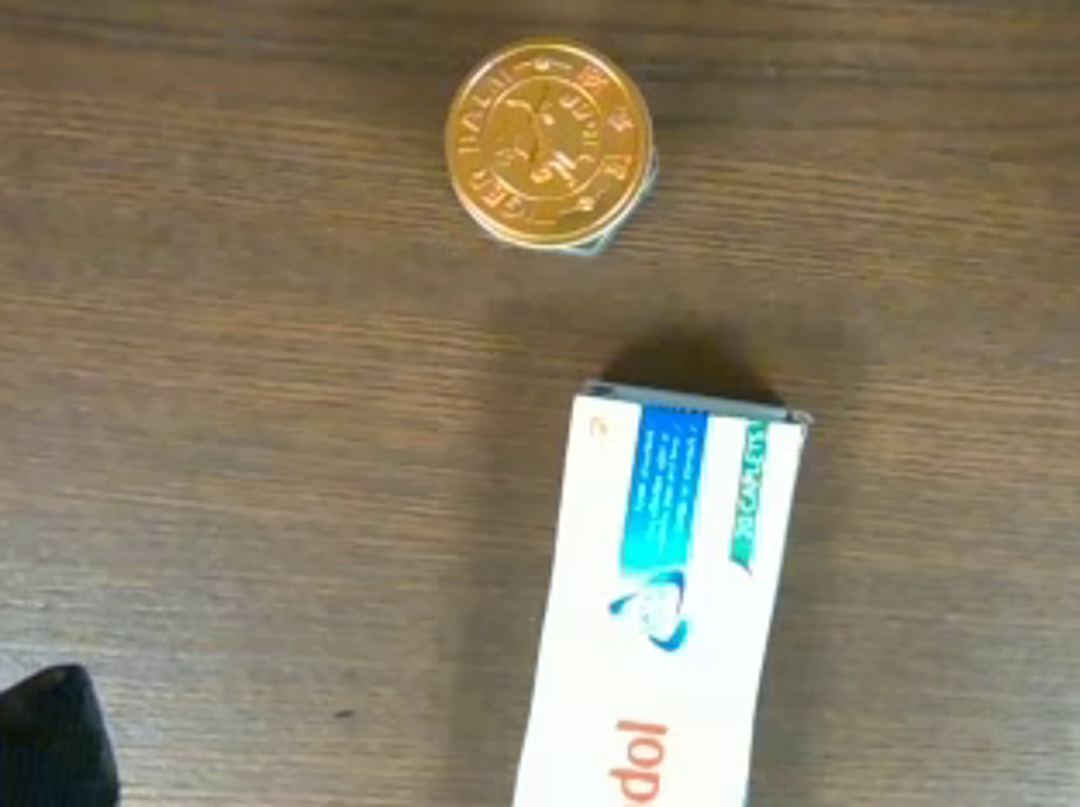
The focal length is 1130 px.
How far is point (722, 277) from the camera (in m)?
0.265
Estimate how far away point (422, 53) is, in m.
0.263
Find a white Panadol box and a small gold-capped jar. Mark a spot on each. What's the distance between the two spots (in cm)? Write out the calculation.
White Panadol box: at (660, 688), depth ≈ 23.1 cm
Small gold-capped jar: at (550, 143), depth ≈ 21.2 cm
Offset in the image plane ≈ 11.1 cm
Depth offset = 23.1 − 21.2 = 1.9 cm
Distance = √(offset in the image plane² + depth offset²) = √(11.1² + 1.9²) = 11.3 cm
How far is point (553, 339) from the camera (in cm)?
26.4
